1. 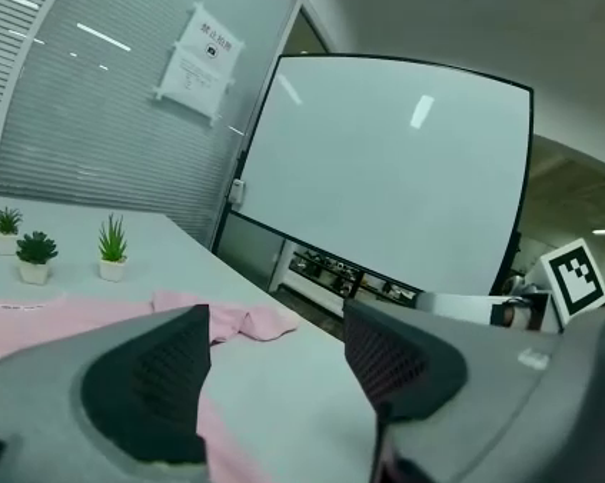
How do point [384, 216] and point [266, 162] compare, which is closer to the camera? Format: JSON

{"value": "point [384, 216]"}

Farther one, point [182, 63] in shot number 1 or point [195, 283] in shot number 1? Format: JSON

{"value": "point [182, 63] in shot number 1"}

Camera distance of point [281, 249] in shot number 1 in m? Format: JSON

{"value_m": 2.135}

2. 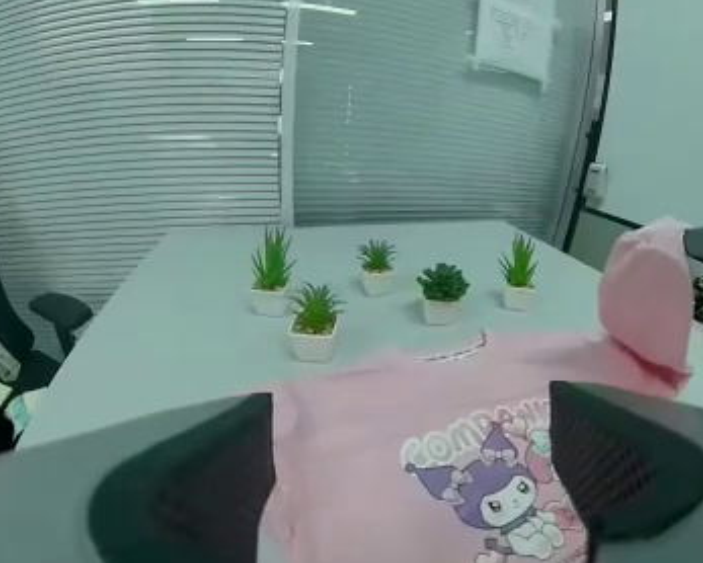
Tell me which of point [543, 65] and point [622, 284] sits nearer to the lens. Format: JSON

{"value": "point [622, 284]"}

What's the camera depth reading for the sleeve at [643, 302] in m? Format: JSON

{"value_m": 0.235}

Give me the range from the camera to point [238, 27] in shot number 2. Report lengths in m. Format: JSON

{"value_m": 0.596}

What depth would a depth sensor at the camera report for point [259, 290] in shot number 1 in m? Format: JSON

{"value_m": 0.568}

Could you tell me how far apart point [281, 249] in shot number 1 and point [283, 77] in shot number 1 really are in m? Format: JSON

{"value_m": 1.544}

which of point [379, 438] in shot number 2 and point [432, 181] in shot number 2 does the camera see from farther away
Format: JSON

{"value": "point [432, 181] in shot number 2"}

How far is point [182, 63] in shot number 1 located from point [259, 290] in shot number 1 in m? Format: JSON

{"value_m": 0.955}

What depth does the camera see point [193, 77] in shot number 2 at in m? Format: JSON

{"value_m": 0.636}

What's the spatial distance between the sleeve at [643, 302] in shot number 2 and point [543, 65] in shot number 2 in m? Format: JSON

{"value_m": 0.982}

